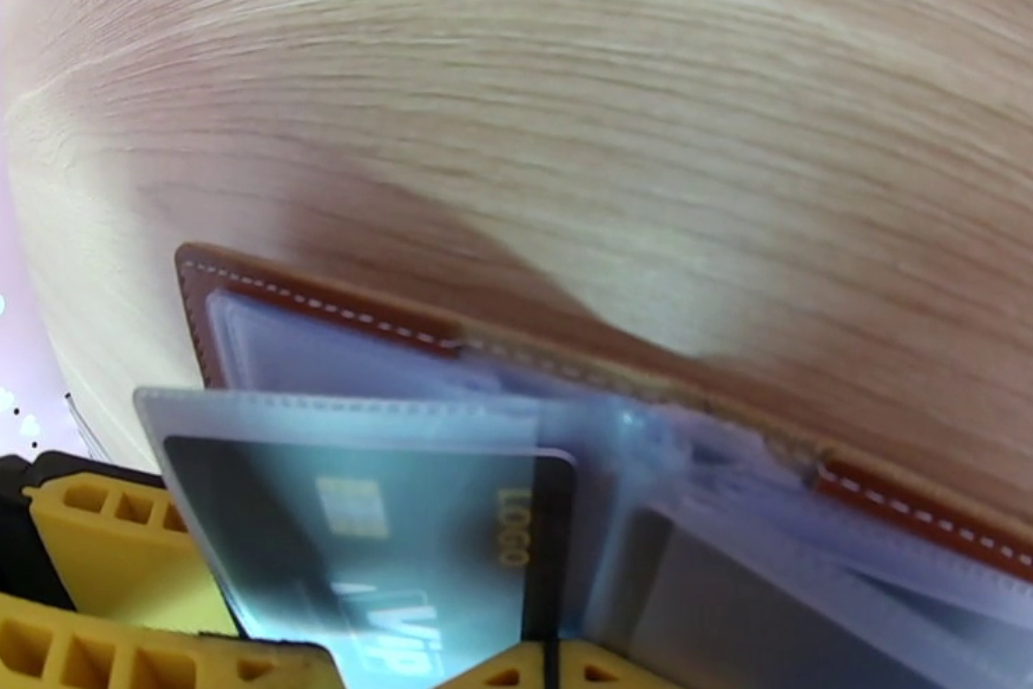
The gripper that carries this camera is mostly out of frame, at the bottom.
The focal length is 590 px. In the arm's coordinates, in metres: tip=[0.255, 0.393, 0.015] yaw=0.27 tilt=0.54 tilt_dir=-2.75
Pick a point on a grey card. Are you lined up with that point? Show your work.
Grey card: at (389, 550)
Spot straight below the gripper: (584, 629)
Error right in the picture ≈ -0.020 m
Error up in the picture ≈ 0.029 m
Picture right, in the arm's axes = (cos(yaw), sin(yaw)) = (cos(0.27), sin(0.27)) = (0.964, 0.267)
Picture up, in the arm's axes = (-sin(yaw), cos(yaw)) = (-0.267, 0.964)
Move = error right * picture right + error up * picture up = -0.020 * (0.964, 0.267) + 0.029 * (-0.267, 0.964) = (-0.027, 0.023) m
New position = tip + move = (0.255, 0.393) + (-0.027, 0.023) = (0.228, 0.416) m
Distance to move = sqrt((-0.027)^2 + 0.023^2) = 0.035 m
Lined up (within 0.02 m)? 0.035 >= 0.02, so no
